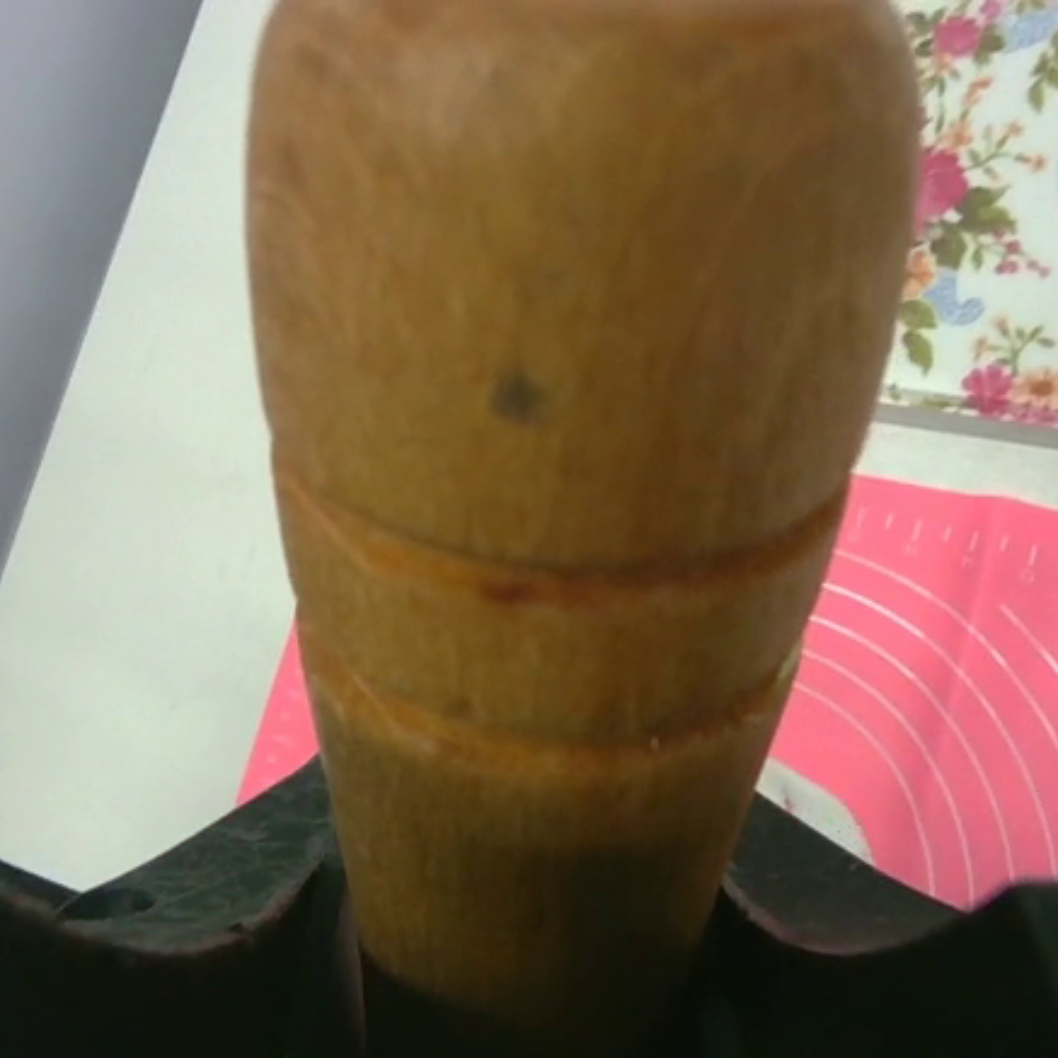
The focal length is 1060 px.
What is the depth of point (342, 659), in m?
0.069
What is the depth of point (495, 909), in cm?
7.7
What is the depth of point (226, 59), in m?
0.548
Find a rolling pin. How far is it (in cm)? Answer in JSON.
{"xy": [579, 187], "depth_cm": 4.9}
